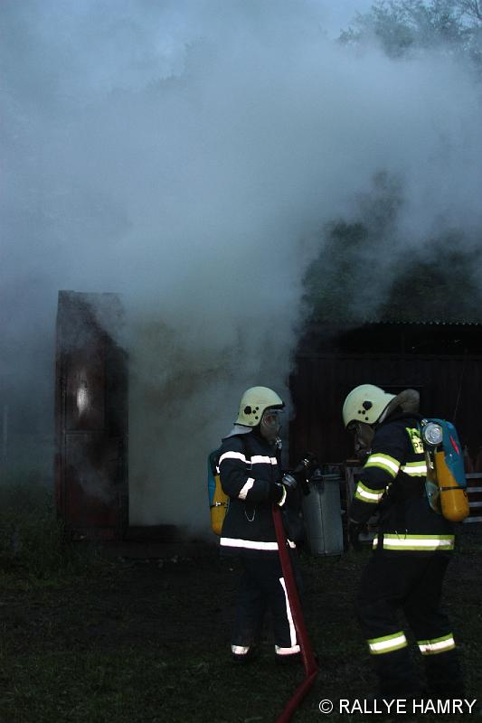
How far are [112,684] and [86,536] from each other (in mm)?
4106

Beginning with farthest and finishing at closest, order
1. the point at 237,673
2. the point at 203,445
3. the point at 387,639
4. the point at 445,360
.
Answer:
the point at 445,360
the point at 203,445
the point at 237,673
the point at 387,639

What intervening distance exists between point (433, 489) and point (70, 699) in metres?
2.28

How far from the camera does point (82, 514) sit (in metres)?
8.41

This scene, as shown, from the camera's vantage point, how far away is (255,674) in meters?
4.63

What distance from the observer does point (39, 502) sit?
34.7 feet

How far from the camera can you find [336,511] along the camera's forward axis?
854 centimetres

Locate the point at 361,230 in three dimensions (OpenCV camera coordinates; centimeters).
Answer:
(216, -236, 1371)

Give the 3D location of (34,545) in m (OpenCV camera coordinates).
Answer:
(-2.05, 1.83, 7.62)

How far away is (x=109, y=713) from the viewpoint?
13.0ft

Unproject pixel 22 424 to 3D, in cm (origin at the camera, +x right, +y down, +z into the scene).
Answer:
(-471, 135, 1645)

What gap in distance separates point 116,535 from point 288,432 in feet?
13.1

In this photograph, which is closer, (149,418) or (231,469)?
(231,469)

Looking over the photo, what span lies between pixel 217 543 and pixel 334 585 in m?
2.22

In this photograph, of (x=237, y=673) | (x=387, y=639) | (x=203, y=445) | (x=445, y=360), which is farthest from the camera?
(x=445, y=360)

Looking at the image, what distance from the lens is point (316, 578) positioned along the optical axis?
7461 millimetres

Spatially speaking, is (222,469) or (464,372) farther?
(464,372)

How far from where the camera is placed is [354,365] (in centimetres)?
1215

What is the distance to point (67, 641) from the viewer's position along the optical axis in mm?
5355

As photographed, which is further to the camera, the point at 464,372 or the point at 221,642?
the point at 464,372

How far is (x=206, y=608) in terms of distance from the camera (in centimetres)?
640

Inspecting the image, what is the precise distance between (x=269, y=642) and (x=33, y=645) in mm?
1617

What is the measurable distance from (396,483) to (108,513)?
202 inches
